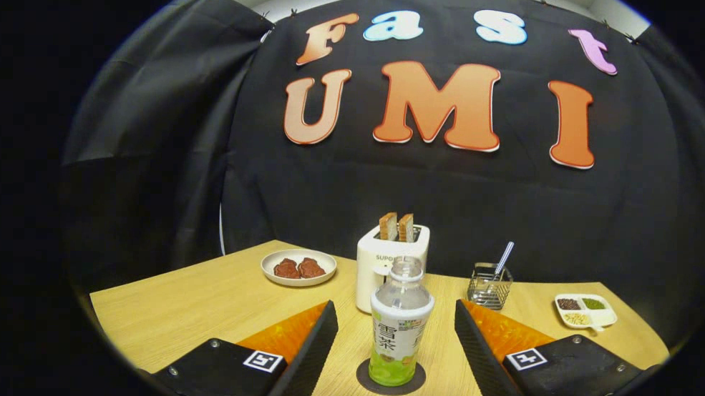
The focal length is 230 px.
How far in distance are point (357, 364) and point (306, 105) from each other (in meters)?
0.81

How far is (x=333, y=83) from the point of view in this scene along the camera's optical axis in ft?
2.24

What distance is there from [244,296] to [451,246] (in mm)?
493

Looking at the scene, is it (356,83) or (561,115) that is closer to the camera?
(561,115)

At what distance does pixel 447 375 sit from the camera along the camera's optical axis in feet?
0.58

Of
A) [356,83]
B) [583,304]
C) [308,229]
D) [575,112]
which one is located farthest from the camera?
[308,229]

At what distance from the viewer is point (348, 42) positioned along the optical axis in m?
0.67

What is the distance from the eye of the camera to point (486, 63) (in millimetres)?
464

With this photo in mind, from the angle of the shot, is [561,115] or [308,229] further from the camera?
[308,229]

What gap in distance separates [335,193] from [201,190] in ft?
2.14

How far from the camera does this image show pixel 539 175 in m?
0.43

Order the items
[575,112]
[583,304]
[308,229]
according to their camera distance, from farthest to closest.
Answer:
[308,229] → [575,112] → [583,304]

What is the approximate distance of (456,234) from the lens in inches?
20.89

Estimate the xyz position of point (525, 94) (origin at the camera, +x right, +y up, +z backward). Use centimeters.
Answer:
(42.3, 32.0, -42.4)

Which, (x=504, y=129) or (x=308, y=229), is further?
(x=308, y=229)

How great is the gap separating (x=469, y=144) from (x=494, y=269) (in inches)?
13.31

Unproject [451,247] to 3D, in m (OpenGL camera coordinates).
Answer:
(0.246, -0.144, -0.538)

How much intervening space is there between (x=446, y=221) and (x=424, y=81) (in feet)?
1.43

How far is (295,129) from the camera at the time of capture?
765 millimetres

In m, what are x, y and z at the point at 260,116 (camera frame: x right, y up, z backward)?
(-0.387, 0.376, -0.858)

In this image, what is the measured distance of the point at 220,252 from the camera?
1.00 m

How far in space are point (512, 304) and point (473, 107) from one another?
0.53 m

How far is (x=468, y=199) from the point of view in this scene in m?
0.51
